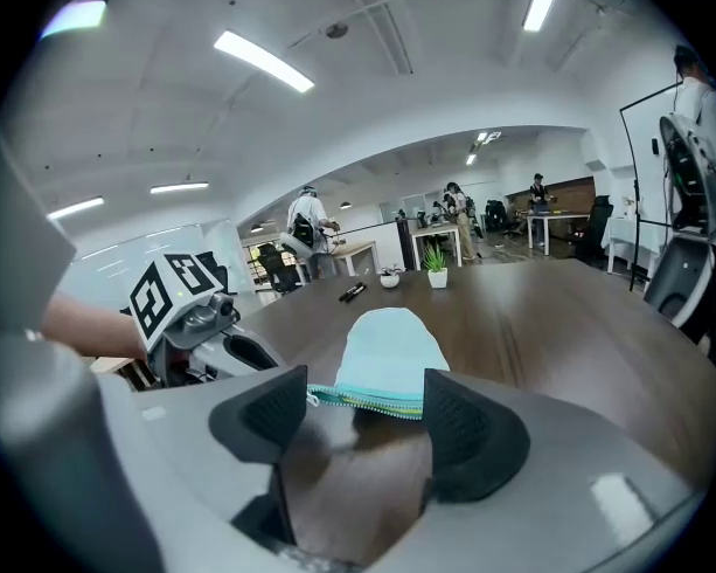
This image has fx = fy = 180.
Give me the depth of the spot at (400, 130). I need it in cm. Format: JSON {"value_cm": 197}
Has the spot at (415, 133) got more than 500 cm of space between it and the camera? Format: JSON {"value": false}
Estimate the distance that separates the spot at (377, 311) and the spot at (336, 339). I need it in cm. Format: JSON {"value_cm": 13}
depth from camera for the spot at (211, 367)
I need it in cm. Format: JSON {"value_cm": 12}
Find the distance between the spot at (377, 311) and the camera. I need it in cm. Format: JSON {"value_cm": 29}
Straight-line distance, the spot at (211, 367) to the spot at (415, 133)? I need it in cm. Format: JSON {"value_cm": 298}
